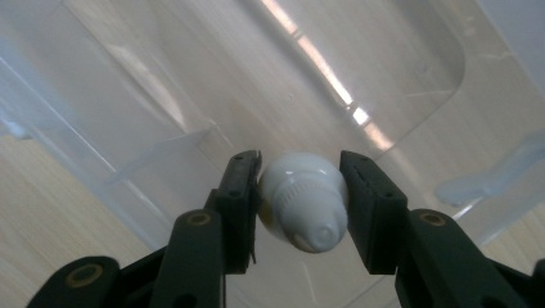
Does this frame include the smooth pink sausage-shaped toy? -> No
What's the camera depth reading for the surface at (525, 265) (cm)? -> About 22.1 centimetres
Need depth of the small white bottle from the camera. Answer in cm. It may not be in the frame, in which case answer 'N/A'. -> About 7.6 centimetres
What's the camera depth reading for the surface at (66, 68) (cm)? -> About 18.2 centimetres
